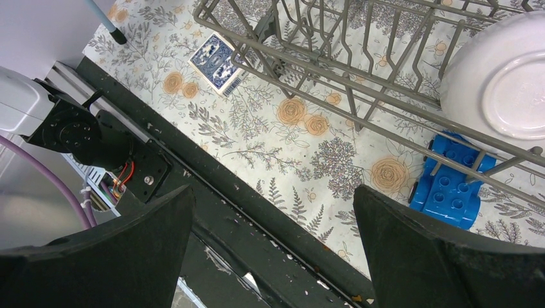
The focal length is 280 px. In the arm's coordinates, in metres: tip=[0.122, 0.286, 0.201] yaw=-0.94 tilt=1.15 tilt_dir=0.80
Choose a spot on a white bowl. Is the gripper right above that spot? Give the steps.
White bowl: pixel (493, 83)
Going straight down, the gripper lands at: (334, 209)
Error right in the image ≈ 0.134 m
Error up in the image ≈ 0.078 m
Image right, in the arm's axes = (cos(yaw), sin(yaw)) = (cos(-0.94), sin(-0.94)) = (0.590, -0.808)
Image up, in the arm's axes = (-sin(yaw), cos(yaw)) = (0.808, 0.590)
Move = error right × image right + error up × image up = 0.134 × (0.590, -0.808) + 0.078 × (0.808, 0.590) = (0.142, -0.062) m
New position = tip + move = (0.122, 0.286) + (0.142, -0.062) = (0.264, 0.224) m
Length of the move = √(0.142² + (-0.062)²) = 0.155 m
Lined up (within 0.02 m)? 0.155 ≥ 0.02, so no
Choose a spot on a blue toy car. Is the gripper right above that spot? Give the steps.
Blue toy car: pixel (445, 198)
Going straight down, the gripper lands at: (334, 209)
Error right in the image ≈ 0.109 m
Error up in the image ≈ 0.006 m
Image right, in the arm's axes = (cos(yaw), sin(yaw)) = (cos(-0.94), sin(-0.94)) = (0.590, -0.808)
Image up, in the arm's axes = (-sin(yaw), cos(yaw)) = (0.808, 0.590)
Move = error right × image right + error up × image up = 0.109 × (0.590, -0.808) + 0.006 × (0.808, 0.590) = (0.069, -0.085) m
New position = tip + move = (0.122, 0.286) + (0.069, -0.085) = (0.191, 0.201) m
Length of the move = √(0.069² + (-0.085)²) = 0.109 m
Lined up (within 0.02 m)? 0.109 ≥ 0.02, so no
